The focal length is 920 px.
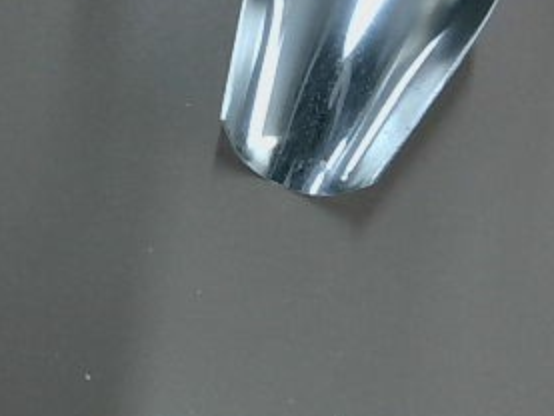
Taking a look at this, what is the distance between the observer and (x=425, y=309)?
0.395 meters

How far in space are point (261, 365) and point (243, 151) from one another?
0.294 feet

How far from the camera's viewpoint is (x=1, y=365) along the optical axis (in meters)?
0.378

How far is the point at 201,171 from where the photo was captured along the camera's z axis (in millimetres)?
391

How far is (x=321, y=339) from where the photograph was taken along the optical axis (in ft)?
1.281

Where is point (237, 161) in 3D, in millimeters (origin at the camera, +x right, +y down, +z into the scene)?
(-17, -20, 393)

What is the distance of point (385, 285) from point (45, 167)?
0.152 metres

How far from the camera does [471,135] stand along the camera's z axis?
1.320 feet

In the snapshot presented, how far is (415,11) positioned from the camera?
0.384m

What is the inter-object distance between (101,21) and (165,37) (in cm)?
2.9

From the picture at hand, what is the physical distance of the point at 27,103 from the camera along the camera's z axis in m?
0.387

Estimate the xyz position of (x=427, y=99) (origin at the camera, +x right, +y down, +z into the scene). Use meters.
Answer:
(0.061, -0.045, 0.382)

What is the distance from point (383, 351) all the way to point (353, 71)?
0.384 ft

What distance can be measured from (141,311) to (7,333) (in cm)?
5.7

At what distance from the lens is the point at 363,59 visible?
0.385m

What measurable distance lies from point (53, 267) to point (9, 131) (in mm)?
61

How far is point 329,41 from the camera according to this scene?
1.263ft

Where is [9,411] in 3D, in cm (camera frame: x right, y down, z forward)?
(-11.1, 8.4, 37.7)
